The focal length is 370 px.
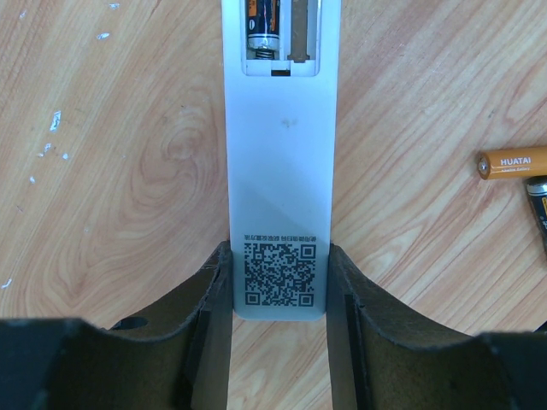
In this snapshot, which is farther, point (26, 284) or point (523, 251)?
point (26, 284)

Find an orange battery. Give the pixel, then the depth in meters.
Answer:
[545,159], 0.125 meters

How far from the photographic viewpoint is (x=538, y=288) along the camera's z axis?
14.8 cm

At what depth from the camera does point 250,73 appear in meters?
0.11

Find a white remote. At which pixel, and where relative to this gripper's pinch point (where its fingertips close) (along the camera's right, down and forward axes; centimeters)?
(279, 171), offset (-0.2, -3.0, -2.9)

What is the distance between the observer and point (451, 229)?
144 millimetres

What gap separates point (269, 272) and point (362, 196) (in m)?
0.05

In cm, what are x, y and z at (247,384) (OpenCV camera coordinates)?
(-1.2, 8.5, 17.3)

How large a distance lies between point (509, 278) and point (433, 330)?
0.10 metres

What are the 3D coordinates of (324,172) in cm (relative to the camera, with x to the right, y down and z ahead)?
(1.7, -1.0, 12.0)

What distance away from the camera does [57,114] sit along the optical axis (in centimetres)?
14.4

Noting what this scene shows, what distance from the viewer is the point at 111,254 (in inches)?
6.26

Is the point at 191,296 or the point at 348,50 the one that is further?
the point at 348,50

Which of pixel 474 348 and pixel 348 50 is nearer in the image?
pixel 474 348

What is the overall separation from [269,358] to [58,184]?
0.384 ft

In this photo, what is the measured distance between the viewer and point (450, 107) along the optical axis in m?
0.13

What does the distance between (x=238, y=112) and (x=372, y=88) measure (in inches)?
2.01

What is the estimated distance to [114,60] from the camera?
0.14 metres

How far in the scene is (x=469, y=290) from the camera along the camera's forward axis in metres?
0.15
